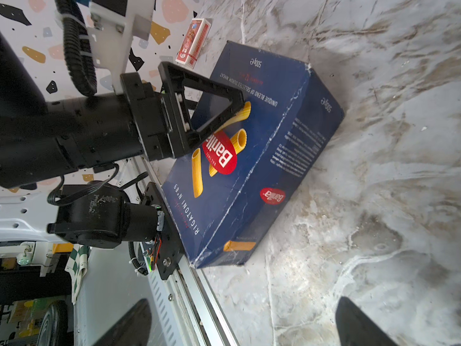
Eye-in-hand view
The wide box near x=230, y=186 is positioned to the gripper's left.
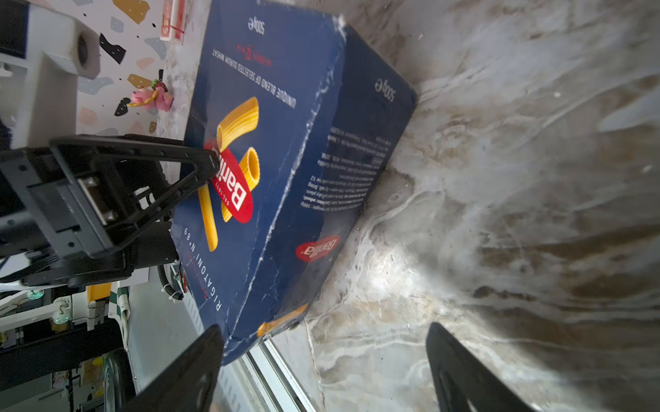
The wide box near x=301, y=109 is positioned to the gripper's left.
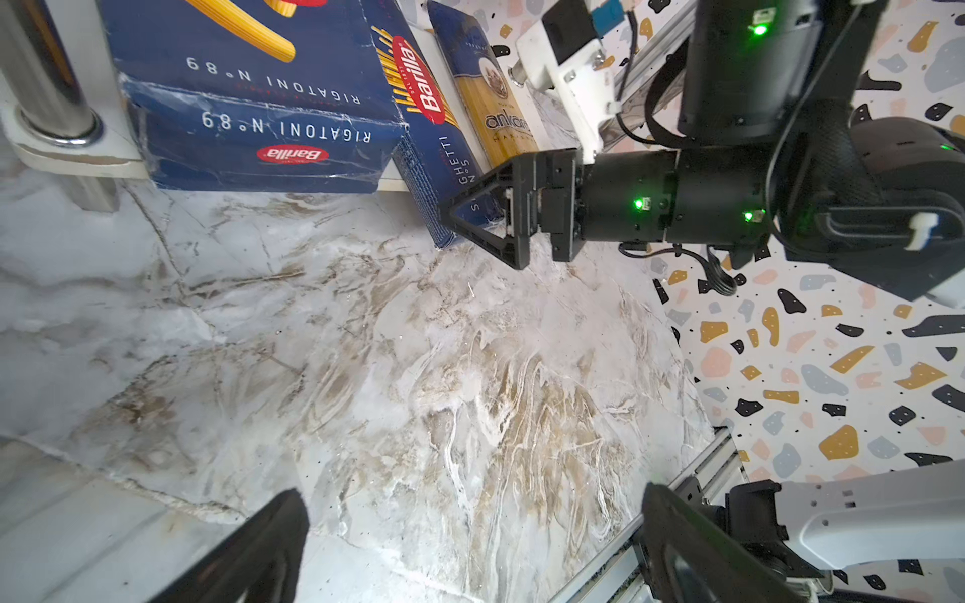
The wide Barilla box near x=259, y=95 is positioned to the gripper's left.
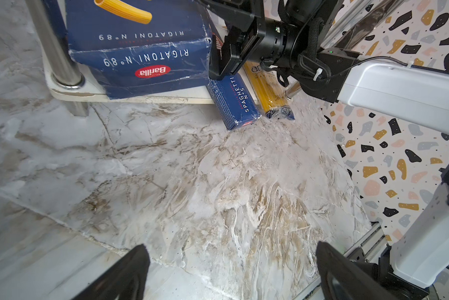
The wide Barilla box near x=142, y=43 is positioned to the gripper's left.
